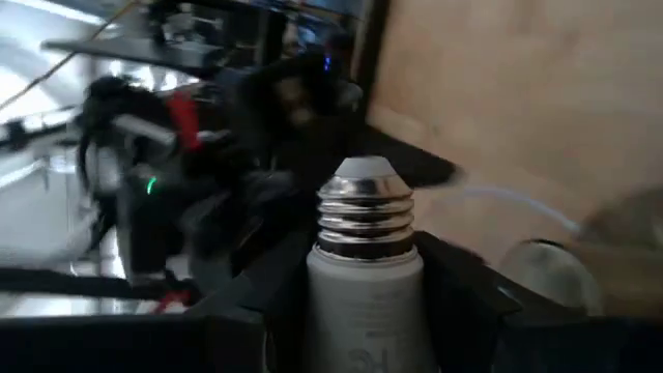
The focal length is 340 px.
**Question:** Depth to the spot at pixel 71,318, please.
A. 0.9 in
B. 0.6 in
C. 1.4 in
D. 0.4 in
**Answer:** C.

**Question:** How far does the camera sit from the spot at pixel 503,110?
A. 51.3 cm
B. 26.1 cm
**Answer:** B.

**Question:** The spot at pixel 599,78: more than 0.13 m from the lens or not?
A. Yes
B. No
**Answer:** A.

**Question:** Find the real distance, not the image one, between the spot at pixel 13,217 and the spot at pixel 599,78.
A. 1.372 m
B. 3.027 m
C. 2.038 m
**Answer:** B.

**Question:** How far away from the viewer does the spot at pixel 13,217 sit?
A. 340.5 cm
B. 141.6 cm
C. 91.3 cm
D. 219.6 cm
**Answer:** D.

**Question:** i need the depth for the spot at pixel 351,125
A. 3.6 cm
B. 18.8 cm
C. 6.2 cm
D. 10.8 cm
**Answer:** B.

